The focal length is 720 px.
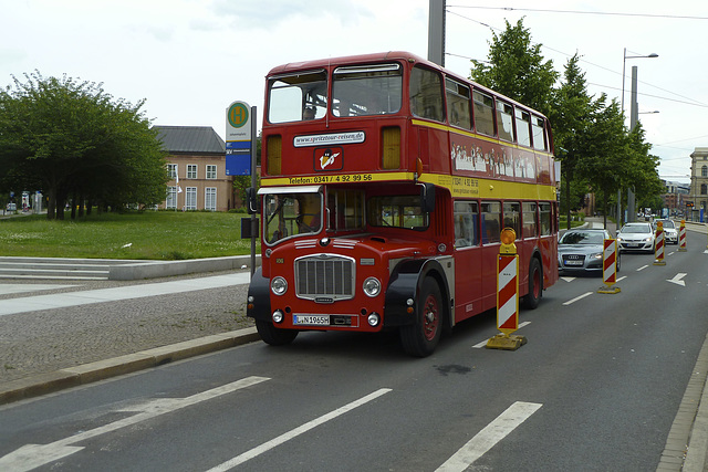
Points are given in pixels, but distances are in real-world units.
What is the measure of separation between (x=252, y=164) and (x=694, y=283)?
1378 cm

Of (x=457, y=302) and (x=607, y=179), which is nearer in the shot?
(x=457, y=302)

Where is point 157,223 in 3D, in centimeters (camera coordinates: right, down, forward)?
(-1163, -72, 4259)

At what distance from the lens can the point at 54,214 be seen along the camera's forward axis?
46469 millimetres

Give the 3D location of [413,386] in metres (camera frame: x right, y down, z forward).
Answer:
(0.62, 1.56, 7.48)

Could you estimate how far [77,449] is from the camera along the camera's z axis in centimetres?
531

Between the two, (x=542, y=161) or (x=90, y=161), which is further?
(x=90, y=161)

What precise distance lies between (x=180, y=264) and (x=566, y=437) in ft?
45.6

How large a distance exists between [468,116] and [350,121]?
257 centimetres

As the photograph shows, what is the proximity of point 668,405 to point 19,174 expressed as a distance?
46519 mm

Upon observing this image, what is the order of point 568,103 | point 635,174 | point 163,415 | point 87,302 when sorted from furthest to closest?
point 635,174, point 568,103, point 87,302, point 163,415

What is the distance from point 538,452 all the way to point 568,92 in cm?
2983

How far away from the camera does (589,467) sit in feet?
16.4

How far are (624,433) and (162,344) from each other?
5.75 meters

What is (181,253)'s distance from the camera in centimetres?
2048

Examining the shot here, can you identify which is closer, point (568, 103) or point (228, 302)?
point (228, 302)

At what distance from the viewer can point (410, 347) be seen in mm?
8836

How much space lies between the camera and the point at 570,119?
1163 inches

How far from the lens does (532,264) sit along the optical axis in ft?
47.0

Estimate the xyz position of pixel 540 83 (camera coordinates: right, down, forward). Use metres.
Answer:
(7.25, -5.94, 27.97)

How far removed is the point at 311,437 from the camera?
5.62 metres

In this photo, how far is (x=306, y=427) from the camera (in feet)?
19.3

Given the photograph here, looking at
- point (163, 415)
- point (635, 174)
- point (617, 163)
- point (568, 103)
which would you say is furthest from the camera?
point (635, 174)
